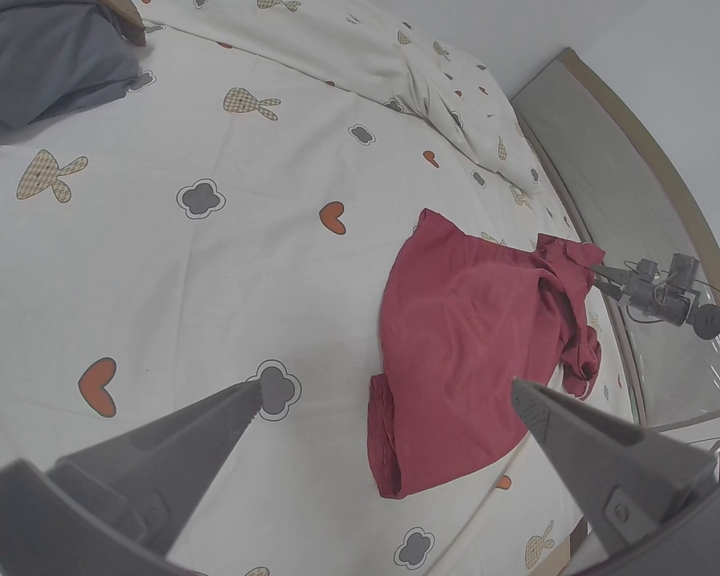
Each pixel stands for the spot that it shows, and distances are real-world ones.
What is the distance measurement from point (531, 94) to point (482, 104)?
59.2 centimetres

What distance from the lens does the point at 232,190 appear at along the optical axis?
25.3 cm

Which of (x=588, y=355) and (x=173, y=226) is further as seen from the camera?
(x=588, y=355)

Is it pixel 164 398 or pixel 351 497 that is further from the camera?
pixel 351 497

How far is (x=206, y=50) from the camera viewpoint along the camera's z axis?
0.30 metres

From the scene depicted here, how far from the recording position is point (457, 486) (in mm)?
247

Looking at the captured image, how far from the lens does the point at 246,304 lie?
0.23 meters

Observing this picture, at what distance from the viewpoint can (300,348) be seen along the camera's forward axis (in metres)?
0.23

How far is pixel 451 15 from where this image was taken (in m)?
0.60

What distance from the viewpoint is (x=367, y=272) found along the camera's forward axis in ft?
0.97

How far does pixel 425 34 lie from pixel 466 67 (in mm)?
187

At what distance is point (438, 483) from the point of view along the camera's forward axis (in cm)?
21.9

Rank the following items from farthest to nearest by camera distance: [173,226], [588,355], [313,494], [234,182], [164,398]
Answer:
[588,355] > [234,182] > [173,226] > [313,494] > [164,398]

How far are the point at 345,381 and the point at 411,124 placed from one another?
0.48 metres

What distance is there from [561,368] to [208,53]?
808 mm

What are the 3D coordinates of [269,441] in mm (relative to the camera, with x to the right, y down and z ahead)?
(-74, 125, 196)

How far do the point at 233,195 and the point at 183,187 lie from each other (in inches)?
2.05

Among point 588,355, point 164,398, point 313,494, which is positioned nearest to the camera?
point 164,398

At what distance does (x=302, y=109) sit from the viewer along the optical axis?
0.34 metres

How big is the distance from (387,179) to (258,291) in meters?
0.25

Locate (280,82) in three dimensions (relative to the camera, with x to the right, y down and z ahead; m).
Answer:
(-0.136, -0.325, 0.344)

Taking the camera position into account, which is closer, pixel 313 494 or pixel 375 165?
pixel 313 494

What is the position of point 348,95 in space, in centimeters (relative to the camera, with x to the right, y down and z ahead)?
(-2.7, -34.7, 40.7)
